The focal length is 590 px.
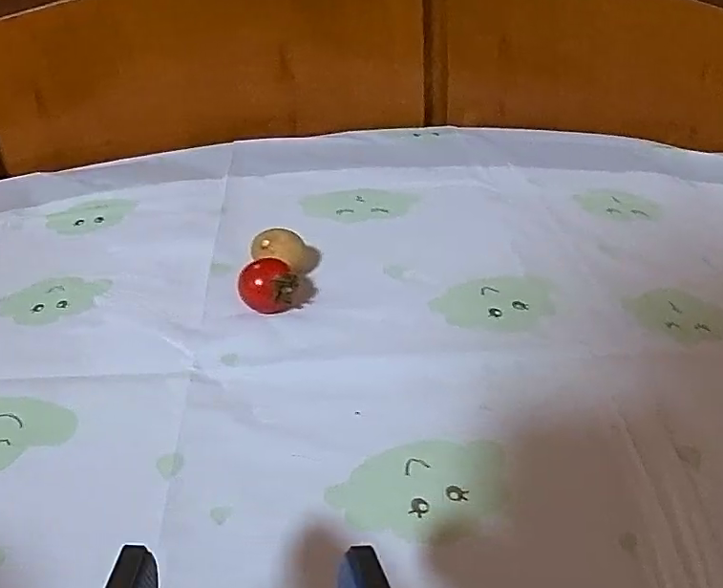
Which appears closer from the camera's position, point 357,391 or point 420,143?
point 357,391

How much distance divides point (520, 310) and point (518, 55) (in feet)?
0.897

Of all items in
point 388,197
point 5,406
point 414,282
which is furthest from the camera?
point 388,197

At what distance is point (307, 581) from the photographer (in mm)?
171

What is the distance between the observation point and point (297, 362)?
257 mm

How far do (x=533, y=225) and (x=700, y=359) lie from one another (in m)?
0.134

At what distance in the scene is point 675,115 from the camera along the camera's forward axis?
49.3 cm

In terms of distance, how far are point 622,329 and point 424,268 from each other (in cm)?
11.0

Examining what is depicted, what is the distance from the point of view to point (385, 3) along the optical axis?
0.426 metres

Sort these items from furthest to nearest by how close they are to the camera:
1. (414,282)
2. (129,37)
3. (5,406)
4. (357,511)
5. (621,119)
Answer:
(621,119) → (129,37) → (414,282) → (5,406) → (357,511)

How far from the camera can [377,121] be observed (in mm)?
484

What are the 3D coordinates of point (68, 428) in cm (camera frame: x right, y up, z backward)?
(-12.3, -5.5, -22.1)

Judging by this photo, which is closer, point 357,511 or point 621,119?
point 357,511

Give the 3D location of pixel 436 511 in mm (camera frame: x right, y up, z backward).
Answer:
(28, -74, -195)

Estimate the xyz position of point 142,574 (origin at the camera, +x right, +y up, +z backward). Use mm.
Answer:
(-40, -51, -94)

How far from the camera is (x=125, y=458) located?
21.0cm

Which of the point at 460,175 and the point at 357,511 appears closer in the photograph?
the point at 357,511

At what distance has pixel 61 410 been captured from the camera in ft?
0.754

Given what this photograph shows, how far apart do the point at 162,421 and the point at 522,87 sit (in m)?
0.405

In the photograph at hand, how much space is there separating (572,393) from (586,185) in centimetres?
22.0

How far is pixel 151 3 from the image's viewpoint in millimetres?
401

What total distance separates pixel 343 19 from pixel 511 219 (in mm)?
208

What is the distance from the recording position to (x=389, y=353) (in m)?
0.263
